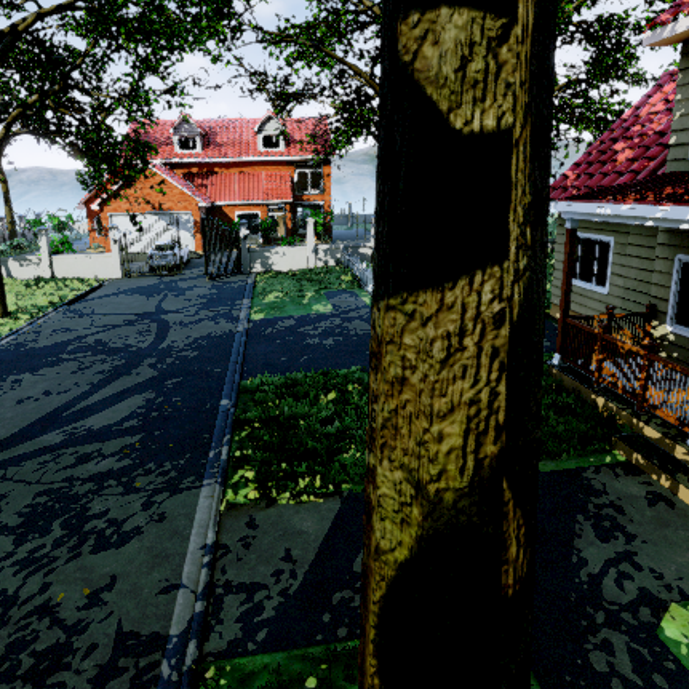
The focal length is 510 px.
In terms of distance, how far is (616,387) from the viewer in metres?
8.58

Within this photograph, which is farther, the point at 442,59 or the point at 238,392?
the point at 238,392

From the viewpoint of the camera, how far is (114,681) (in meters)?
4.45

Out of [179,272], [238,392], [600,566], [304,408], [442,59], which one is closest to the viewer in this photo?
[442,59]

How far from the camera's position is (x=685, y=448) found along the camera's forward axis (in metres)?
7.07

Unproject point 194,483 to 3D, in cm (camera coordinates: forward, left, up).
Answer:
(733, 217, -196)

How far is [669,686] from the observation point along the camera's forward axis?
441 centimetres

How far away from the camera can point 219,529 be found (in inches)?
250

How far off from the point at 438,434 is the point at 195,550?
4.97 m

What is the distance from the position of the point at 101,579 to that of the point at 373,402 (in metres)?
4.83

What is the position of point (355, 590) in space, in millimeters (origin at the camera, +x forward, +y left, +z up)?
(5339, -89, -2444)

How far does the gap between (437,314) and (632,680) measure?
13.8 ft

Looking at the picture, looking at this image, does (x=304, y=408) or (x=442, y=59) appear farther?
(x=304, y=408)

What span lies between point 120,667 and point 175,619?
62 centimetres

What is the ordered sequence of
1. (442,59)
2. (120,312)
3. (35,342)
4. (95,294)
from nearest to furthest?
(442,59) → (35,342) → (120,312) → (95,294)

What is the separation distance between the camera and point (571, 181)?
1374 centimetres

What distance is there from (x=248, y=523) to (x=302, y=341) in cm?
751

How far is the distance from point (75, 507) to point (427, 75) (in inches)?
275

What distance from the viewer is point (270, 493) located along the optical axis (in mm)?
7008

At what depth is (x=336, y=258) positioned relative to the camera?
2583 centimetres

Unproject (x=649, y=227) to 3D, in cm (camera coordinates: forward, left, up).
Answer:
(1128, -652, 255)

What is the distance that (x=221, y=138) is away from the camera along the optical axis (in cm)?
3726
